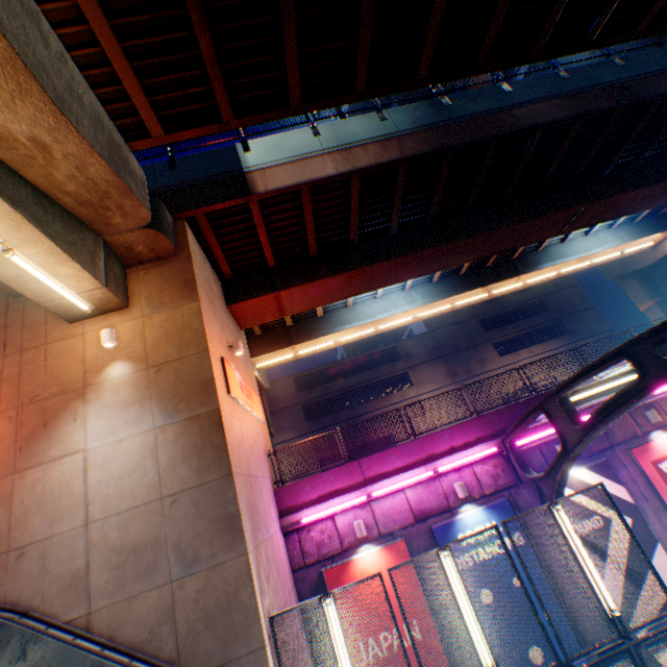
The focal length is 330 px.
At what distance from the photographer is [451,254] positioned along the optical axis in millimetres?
14914

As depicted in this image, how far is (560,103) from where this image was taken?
40.5 feet

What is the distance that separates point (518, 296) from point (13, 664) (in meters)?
42.4

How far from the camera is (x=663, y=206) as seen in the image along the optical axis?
2098 centimetres

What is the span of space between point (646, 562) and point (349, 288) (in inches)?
460

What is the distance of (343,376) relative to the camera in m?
35.0

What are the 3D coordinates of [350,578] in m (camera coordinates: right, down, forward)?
(0.50, 7.18, 9.75)

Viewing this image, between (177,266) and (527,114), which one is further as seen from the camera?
(527,114)

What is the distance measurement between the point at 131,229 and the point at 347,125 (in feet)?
26.6

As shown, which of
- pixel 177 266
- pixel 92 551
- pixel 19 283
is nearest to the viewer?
pixel 92 551

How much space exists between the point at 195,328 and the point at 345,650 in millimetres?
7440

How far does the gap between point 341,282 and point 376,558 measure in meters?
9.76

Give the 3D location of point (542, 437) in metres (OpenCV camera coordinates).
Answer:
(6.59, 3.27, 10.52)

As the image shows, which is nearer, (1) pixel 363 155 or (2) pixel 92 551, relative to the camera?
(2) pixel 92 551

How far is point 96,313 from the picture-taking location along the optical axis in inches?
340

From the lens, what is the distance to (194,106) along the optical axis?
8086mm

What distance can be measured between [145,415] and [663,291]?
33.3 m

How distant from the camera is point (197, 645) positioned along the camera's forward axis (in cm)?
599

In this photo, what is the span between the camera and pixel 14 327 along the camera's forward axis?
28.5 feet

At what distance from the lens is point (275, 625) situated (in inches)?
246

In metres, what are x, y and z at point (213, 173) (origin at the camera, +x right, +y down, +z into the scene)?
(-3.96, -5.27, 10.98)

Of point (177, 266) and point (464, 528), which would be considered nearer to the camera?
point (177, 266)

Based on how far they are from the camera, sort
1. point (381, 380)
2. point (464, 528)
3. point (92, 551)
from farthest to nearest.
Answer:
point (381, 380), point (464, 528), point (92, 551)
